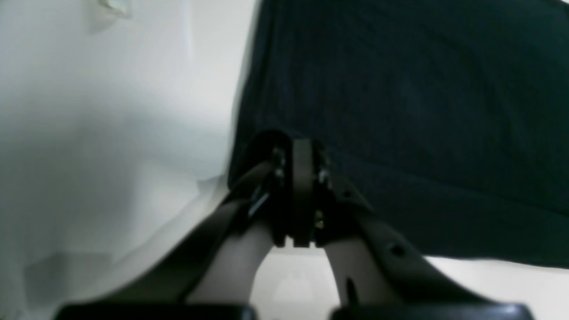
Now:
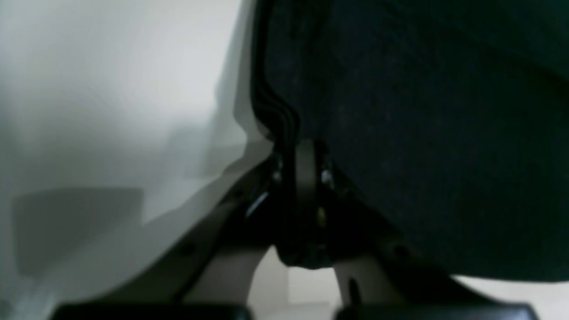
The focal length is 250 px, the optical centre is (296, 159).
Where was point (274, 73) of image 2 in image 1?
[244, 141]
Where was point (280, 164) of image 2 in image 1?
on the gripper
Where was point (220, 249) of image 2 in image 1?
on the gripper
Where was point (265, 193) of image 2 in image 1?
on the gripper
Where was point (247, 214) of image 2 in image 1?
on the gripper
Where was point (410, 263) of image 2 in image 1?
on the gripper
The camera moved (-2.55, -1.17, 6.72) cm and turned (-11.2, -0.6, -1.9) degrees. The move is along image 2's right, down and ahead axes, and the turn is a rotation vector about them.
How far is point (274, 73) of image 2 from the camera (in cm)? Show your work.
Same point in image 1: (244, 141)
Lens distortion: small
Without the rotation = (244, 141) rotated by (11.2, 0.6, 1.9) degrees = (246, 89)
Disparity in x = 246 − 274 = -28 px
Pixels from centre = 246 − 296 = -50 px
Depth = (focal length × move right − pixels from centre × move ahead) ÷ disparity = (250 × (-2.55) − (-50) × 6.72) ÷ (-28) = (-637.5 − (-336)) ÷ (-28) = -301.5 ÷ (-28) = 10.8 cm
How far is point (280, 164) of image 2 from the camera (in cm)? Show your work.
Same point in image 1: it moves with the camera, so can't triangulate
Depth ≈ 9.8 cm
